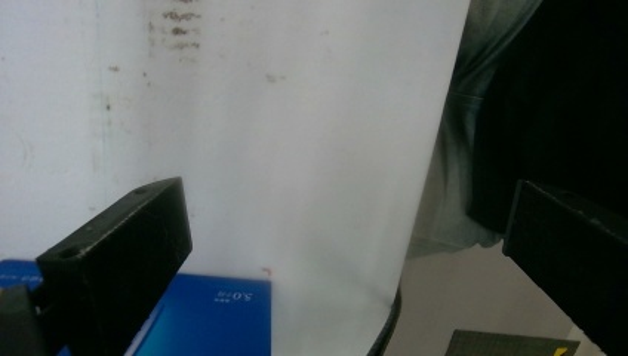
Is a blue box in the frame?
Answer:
Yes.
